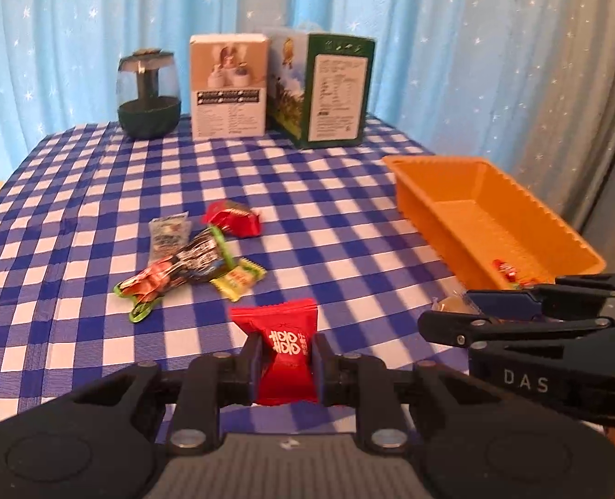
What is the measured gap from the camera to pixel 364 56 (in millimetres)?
498

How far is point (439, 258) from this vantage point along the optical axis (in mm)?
388

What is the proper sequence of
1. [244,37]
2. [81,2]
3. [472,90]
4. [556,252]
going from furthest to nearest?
[472,90], [81,2], [244,37], [556,252]

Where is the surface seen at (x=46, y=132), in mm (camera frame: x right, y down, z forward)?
(-785, -365, 779)

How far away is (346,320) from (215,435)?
25.0 centimetres

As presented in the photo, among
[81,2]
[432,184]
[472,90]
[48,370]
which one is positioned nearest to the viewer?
[48,370]

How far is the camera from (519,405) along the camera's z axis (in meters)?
0.064

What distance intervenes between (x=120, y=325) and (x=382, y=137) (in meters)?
0.587

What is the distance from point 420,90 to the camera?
85.3cm

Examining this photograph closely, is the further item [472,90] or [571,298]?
[472,90]

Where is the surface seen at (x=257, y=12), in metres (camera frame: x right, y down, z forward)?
(-0.101, -0.523, 0.622)

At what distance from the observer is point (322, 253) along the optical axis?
370mm

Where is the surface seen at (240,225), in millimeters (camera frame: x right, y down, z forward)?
(-72, -26, 366)

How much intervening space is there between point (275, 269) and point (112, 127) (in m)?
0.545

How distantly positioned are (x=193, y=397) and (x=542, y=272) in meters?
0.466

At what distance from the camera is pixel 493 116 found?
887 mm

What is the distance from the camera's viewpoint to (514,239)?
43.9cm

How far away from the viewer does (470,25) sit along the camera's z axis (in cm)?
70.9

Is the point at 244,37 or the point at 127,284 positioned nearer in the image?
the point at 127,284

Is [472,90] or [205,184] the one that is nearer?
[205,184]

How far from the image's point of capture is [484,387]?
7.6 centimetres

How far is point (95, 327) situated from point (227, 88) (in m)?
0.448

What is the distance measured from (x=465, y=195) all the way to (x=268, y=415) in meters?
0.439
